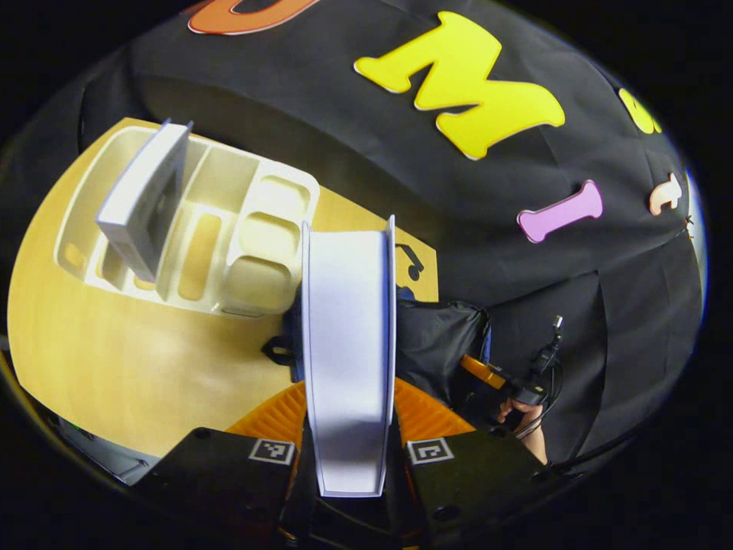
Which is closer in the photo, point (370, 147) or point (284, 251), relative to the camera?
point (284, 251)

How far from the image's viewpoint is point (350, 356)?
10.1cm

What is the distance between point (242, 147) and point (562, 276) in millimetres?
1168

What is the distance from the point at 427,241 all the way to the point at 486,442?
0.82m

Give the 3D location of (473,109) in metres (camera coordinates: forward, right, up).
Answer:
(0.325, 0.209, 0.359)

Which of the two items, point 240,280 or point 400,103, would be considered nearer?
point 240,280

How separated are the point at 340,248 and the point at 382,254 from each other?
19mm

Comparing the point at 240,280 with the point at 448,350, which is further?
the point at 448,350

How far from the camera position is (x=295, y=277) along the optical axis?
12.67 inches

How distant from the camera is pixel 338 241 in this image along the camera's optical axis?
4.20 inches

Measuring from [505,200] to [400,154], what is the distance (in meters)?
0.33

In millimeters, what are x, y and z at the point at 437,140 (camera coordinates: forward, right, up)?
(423, 153, 323)

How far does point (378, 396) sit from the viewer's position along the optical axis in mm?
100

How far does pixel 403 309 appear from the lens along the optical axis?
471 millimetres

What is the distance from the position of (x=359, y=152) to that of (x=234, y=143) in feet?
0.96

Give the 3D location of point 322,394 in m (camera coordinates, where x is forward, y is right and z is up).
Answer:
(0.099, -0.020, -0.063)

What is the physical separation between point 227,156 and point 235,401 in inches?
17.89

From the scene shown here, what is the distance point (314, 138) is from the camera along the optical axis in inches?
16.93

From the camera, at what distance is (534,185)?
483 mm

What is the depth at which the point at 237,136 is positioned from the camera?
0.40 metres

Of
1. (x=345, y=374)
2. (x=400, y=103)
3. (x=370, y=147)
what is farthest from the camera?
(x=370, y=147)

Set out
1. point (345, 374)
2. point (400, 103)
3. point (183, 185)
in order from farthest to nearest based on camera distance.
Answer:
1. point (400, 103)
2. point (183, 185)
3. point (345, 374)

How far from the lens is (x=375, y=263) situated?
0.11 m
